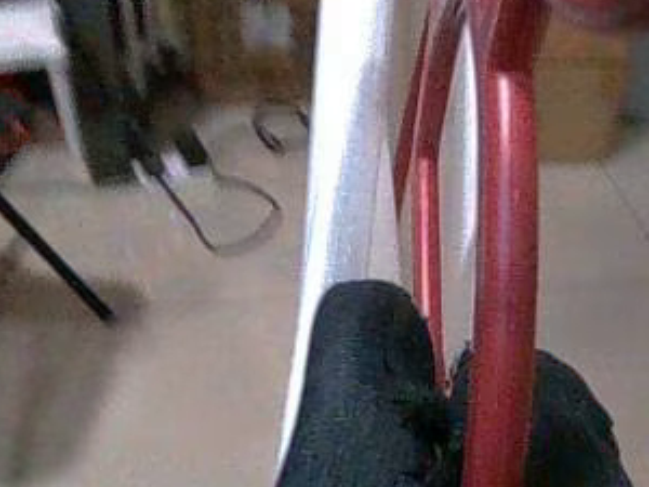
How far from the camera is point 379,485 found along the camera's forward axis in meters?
0.060

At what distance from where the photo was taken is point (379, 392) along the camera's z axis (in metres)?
0.070

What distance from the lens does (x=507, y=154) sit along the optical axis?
0.062m

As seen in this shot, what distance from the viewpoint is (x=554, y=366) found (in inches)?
3.19

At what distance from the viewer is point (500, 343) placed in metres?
0.060

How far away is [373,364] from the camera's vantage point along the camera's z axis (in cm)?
7.4

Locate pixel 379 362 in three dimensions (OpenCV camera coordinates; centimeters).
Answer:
(0.5, 1.0, 7.5)

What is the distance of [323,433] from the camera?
0.066 m

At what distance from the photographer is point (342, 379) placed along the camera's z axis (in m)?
0.072

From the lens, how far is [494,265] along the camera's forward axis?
0.061m

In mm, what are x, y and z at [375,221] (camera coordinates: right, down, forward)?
(8, -3, 134)
